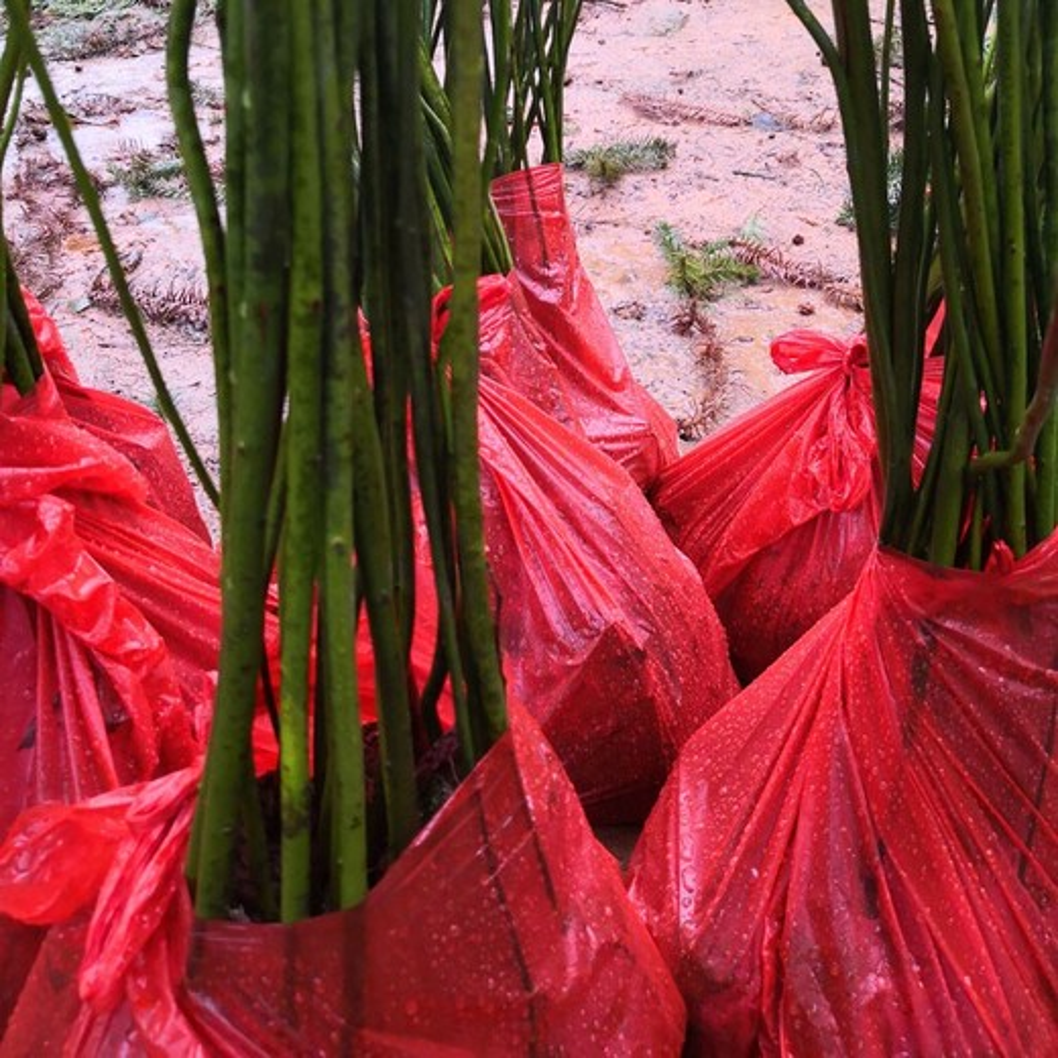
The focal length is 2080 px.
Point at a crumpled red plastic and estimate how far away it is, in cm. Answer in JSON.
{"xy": [586, 595], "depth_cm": 118.6}
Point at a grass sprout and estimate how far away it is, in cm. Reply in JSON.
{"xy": [621, 159], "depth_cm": 240.4}
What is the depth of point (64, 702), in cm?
100.8
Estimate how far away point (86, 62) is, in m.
2.969
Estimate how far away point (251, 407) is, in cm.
76.1
